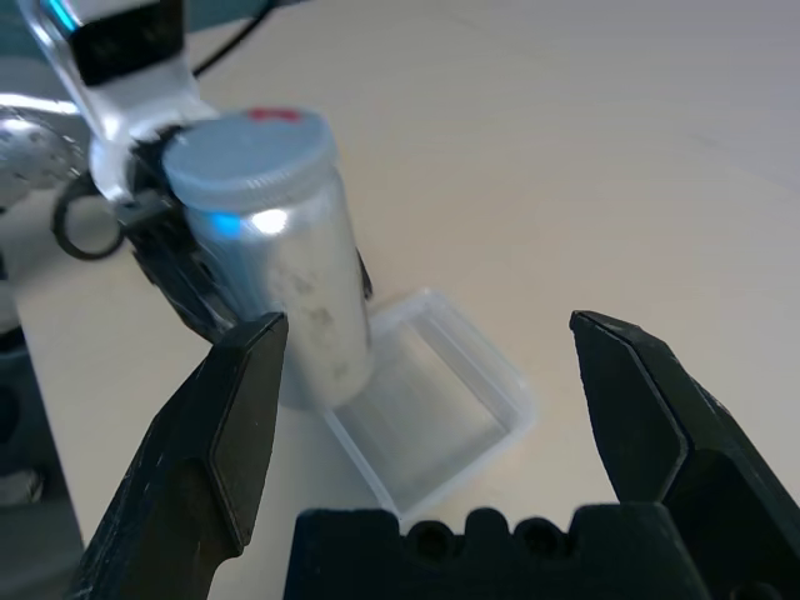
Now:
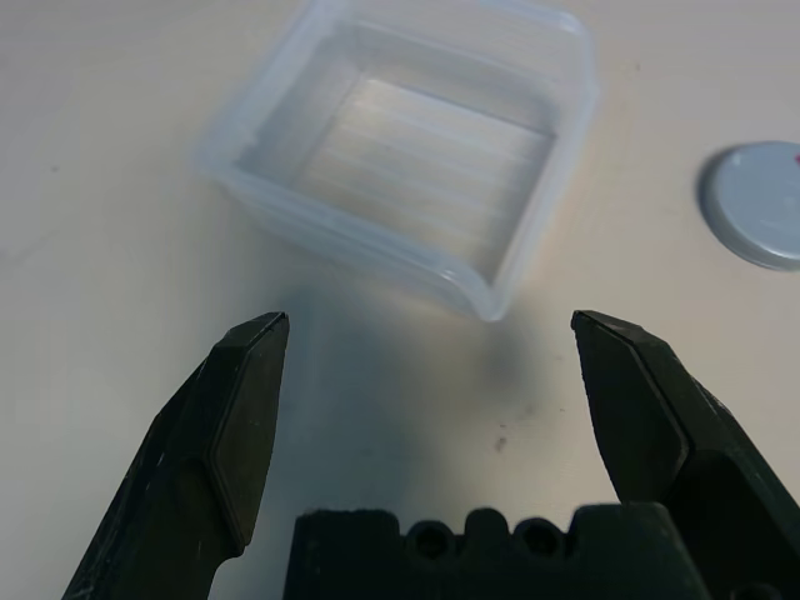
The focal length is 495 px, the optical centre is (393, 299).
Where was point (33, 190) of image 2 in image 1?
hidden
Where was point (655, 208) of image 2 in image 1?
[578, 489]
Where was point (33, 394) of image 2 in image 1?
hidden
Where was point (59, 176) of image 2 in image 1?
hidden
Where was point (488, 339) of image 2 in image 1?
hidden
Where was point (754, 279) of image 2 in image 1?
hidden
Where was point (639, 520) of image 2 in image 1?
on the gripper
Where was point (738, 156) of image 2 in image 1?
hidden
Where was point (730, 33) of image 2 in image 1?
hidden
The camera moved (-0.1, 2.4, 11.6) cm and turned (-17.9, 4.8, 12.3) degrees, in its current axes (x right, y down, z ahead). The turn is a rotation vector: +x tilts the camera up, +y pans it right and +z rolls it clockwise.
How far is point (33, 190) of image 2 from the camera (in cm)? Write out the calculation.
In image 1: hidden, so can't triangulate
Depth by eye: about 18.2 cm
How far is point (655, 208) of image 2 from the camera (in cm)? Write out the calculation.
In image 1: (578, 489)
Lens distortion: small
With the camera's turn undone = (578, 489) rotated by (17.9, -4.8, -12.3) degrees = (541, 289)
Disparity in x = 541 - 655 = -114 px
Pixels from centre = 541 - 393 = 148 px
Depth = (focal length * move right - pixels from centre * move ahead) / disparity = (495 * (-0.1) - 148 * 11.6) / (-114) = (-49.5 - 1716.8) / (-114) = -1766.3 / (-114) = 15.5 cm
